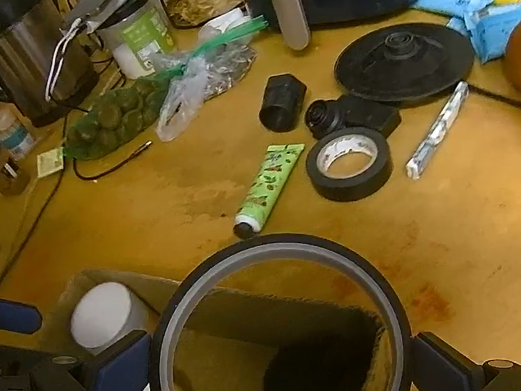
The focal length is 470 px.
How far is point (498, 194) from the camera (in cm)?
33.6
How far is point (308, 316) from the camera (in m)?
0.26
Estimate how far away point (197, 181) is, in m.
0.47
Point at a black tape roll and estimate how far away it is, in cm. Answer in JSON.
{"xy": [345, 141], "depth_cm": 41.1}
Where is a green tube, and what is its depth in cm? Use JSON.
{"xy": [279, 161], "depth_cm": 42.1}
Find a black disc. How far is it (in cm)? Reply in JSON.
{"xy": [404, 65], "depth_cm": 44.1}
